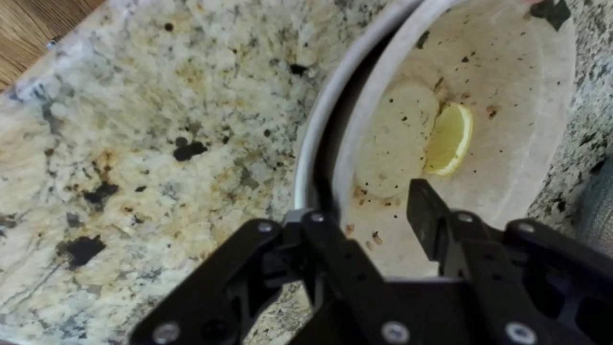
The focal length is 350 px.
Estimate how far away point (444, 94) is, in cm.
24.6
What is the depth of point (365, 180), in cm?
25.1
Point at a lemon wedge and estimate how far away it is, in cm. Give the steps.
Position in the image: (452, 132)
Edge pixels: (438, 174), (461, 105)
Size in the image = sqrt((461 - 438)^2 + (174 - 105)^2) = 73 px
Real size: about 5.3 cm
Distance from the camera = focal length * real size / size in the image = 350 * 5.3 / 73 = 25.4 cm
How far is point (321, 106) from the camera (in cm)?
15.9
